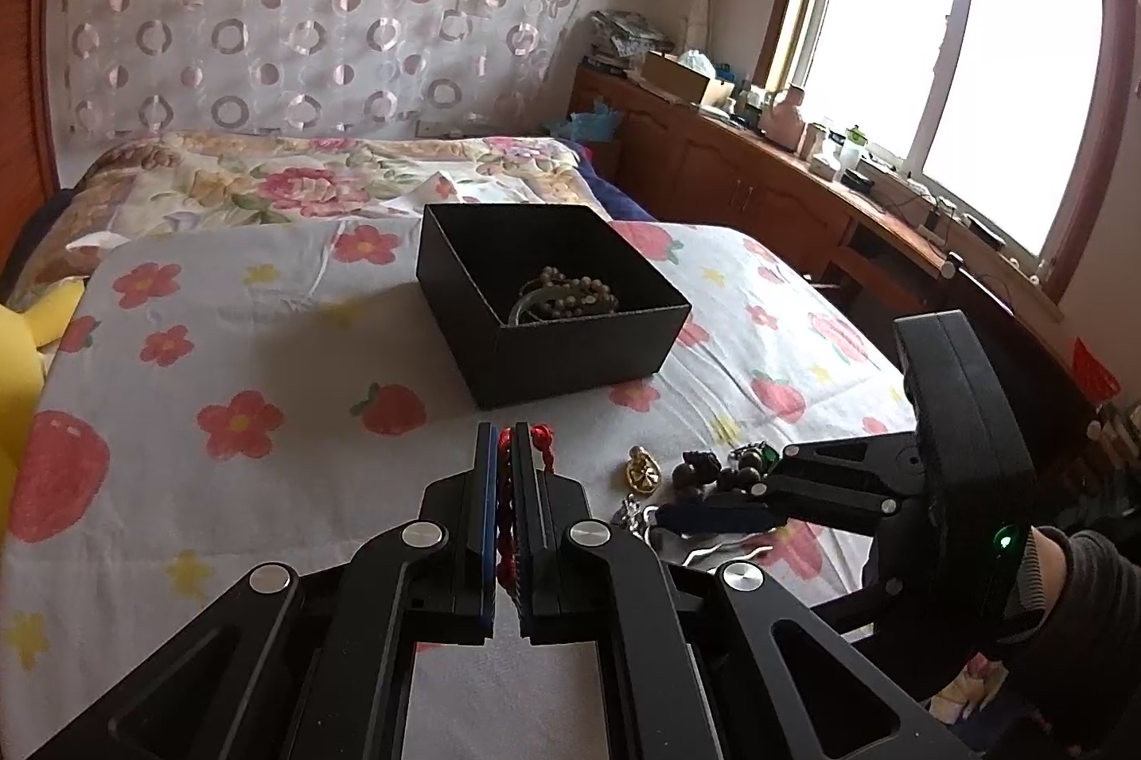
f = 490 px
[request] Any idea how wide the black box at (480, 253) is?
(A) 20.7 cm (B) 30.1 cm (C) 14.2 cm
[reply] (C) 14.2 cm
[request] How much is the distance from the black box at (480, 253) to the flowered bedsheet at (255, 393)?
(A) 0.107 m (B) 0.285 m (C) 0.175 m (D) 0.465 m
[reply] (C) 0.175 m
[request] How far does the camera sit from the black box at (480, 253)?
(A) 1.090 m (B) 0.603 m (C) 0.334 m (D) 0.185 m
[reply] (C) 0.334 m
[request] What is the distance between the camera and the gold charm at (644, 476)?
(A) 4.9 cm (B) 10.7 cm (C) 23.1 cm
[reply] (C) 23.1 cm
